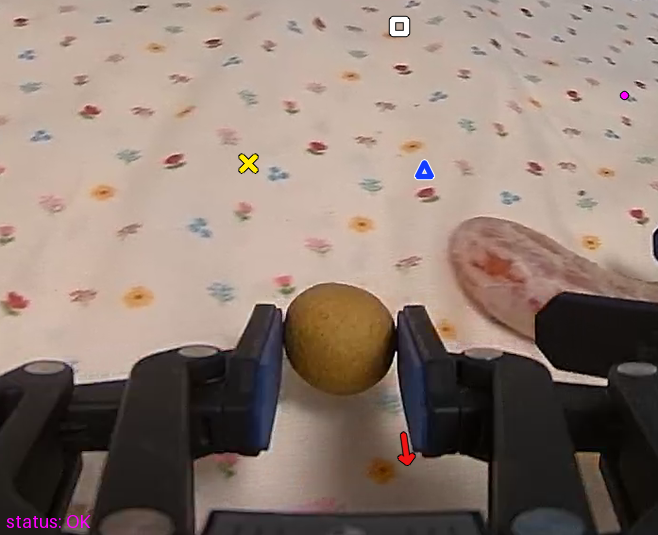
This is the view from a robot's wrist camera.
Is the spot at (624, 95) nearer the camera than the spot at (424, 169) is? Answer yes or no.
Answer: no
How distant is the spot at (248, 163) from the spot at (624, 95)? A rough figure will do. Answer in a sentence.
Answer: That's roughly 202 millimeters.
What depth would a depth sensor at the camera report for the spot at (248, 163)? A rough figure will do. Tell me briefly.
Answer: Around 239 millimeters.
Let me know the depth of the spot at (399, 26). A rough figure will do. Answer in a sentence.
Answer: It's roughly 326 millimeters from the lens.
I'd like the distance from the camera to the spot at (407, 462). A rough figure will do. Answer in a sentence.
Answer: The camera is 175 millimeters from the spot at (407, 462).
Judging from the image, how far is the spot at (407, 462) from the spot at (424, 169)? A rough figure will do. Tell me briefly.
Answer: About 117 millimeters, straight-line.
